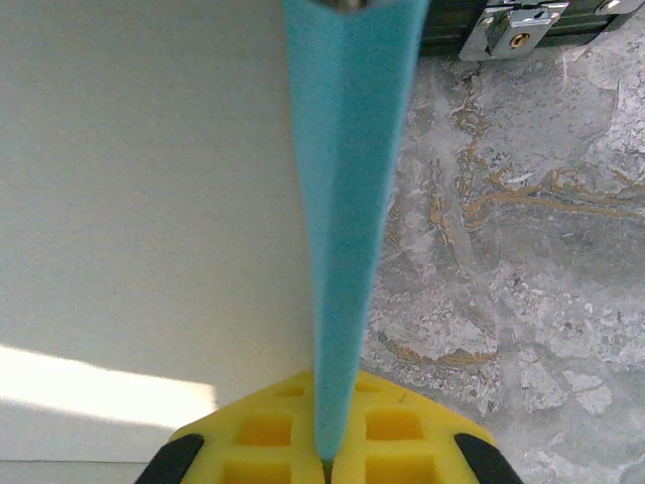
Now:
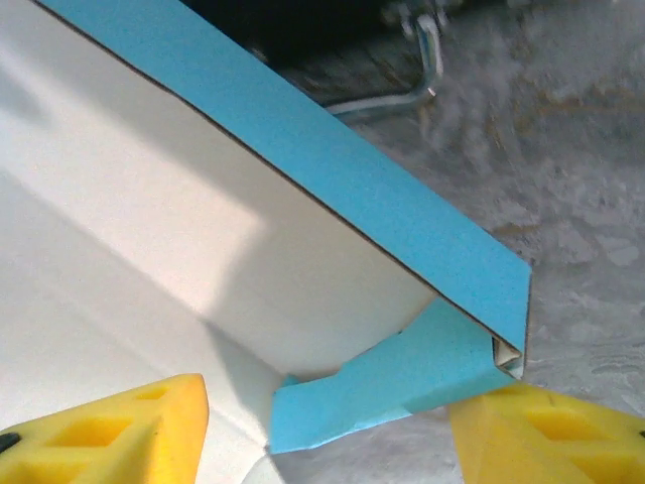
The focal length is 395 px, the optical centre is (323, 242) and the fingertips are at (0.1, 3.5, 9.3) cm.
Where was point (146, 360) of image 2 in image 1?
out of view
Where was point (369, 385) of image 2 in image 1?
out of view
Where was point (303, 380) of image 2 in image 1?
out of view
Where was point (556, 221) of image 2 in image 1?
[517, 349]
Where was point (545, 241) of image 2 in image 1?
[505, 377]
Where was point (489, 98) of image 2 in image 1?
[431, 172]
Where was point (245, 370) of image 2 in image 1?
out of view
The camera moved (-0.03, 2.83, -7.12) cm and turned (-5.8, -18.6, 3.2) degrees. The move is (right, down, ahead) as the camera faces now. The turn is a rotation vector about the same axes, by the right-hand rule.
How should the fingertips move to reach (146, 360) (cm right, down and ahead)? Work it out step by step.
Match in image 1: out of view, so can't triangulate
Estimated depth ≈ 18.5 cm
Right of the camera = (x − centre x) × depth ÷ focal length = (146 − 323) × 18.5 ÷ 395 = -8.3 cm
Down from the camera = (y − centre y) × depth ÷ focal length = (360 − 242) × 18.5 ÷ 395 = 5.5 cm
From the fingertips = (right, down, depth) − fingertips = (-8.3, 5.5, 18.5) − (0.1, 3.5, 9.3) = (-8.4, 2.0, 9.2) cm
If I closed now, would that point be between the fingertips? no
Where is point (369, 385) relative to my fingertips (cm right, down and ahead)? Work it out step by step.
Match in image 1: out of view, so can't triangulate
Estimated depth ≈ 11.7 cm
Right of the camera = (x − centre x) × depth ÷ focal length = (369 − 323) × 11.7 ÷ 395 = 1.4 cm
Down from the camera = (y − centre y) × depth ÷ focal length = (385 − 242) × 11.7 ÷ 395 = 4.2 cm
From the fingertips = (right, down, depth) − fingertips = (1.4, 4.2, 11.7) − (0.1, 3.5, 9.3) = (1.3, 0.7, 2.4) cm
If I closed now, would that point be between the fingertips? no
